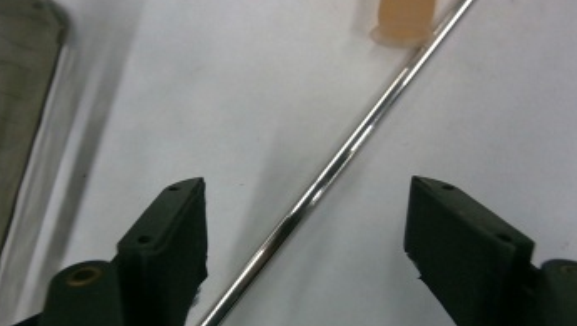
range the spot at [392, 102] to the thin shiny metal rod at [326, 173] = 3.5 cm.
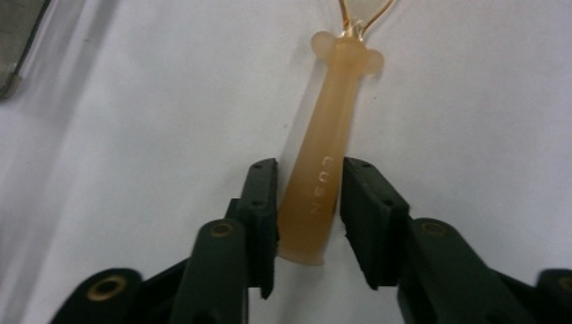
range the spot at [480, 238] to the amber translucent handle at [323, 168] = 6.8 cm.
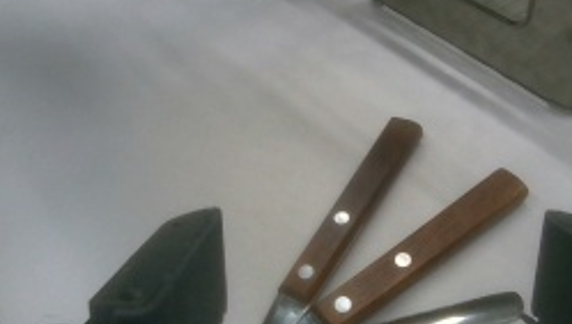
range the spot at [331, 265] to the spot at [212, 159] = 8.8 cm.
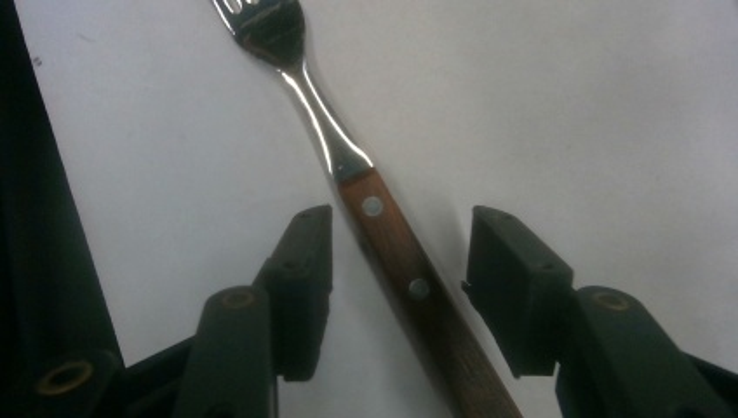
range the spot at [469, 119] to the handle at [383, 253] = 5.1 cm.
